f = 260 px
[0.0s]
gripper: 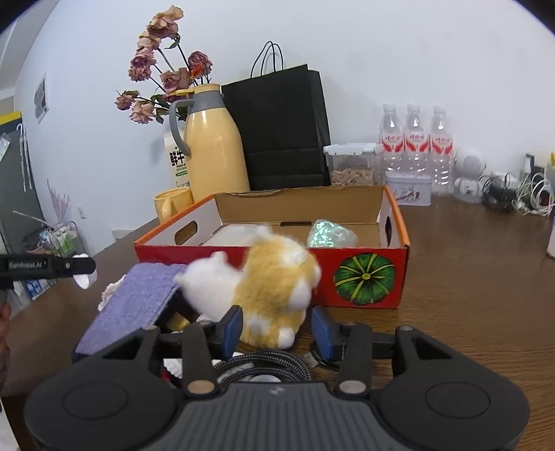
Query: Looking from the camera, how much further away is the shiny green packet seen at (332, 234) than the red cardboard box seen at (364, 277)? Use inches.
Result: 2.2
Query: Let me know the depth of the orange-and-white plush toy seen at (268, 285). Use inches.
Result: 6.2
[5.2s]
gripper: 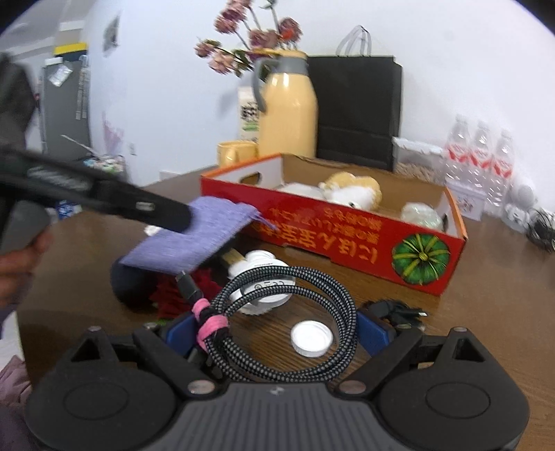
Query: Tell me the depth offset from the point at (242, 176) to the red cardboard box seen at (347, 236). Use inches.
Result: -5.8
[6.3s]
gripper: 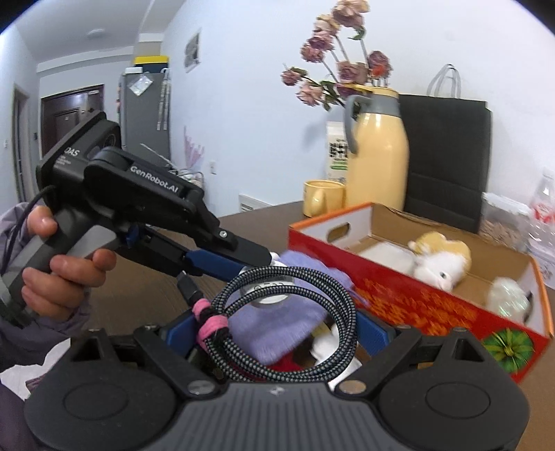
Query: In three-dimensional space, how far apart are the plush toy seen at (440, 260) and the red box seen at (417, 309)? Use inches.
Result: 5.0
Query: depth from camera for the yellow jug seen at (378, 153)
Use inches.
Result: 18.5
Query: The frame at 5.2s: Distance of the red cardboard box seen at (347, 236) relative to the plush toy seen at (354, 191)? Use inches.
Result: 5.3
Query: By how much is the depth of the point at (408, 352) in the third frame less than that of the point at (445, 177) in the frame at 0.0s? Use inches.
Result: 17.3
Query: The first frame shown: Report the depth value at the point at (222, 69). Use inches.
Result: 24.9
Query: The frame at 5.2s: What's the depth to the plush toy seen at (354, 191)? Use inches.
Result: 14.3
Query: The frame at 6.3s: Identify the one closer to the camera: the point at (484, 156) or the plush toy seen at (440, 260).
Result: plush toy seen at (440, 260)
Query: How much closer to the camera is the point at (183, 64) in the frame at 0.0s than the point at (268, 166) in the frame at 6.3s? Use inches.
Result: 21.2
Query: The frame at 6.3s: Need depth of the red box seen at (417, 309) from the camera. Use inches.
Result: 8.6
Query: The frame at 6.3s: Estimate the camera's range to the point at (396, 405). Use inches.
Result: 1.8
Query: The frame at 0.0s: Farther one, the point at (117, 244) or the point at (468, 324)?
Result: point at (117, 244)
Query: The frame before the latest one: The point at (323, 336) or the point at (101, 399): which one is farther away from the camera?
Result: point at (323, 336)
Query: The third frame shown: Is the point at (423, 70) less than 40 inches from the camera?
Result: Yes.
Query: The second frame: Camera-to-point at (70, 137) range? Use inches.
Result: 69.6
